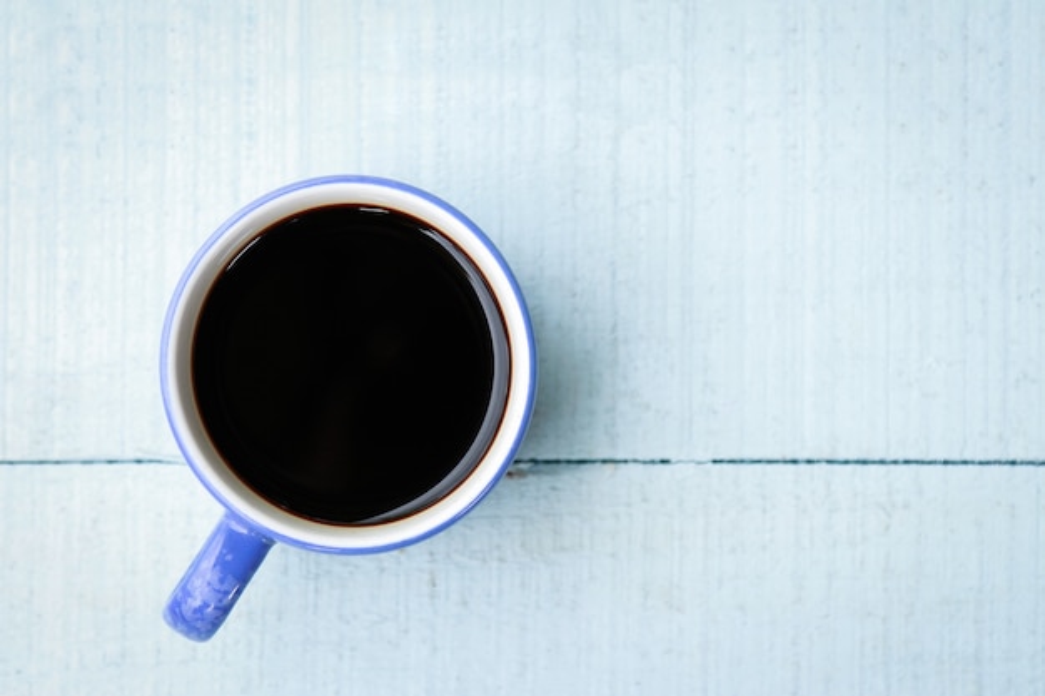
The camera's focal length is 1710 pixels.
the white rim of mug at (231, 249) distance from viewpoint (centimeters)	37.2
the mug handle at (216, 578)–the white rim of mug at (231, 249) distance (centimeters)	7.3
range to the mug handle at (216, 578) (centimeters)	38.0
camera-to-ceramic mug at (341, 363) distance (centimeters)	39.7
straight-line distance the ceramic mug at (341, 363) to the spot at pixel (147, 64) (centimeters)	9.7
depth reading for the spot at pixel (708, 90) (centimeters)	43.1
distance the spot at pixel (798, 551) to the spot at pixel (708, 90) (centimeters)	11.9
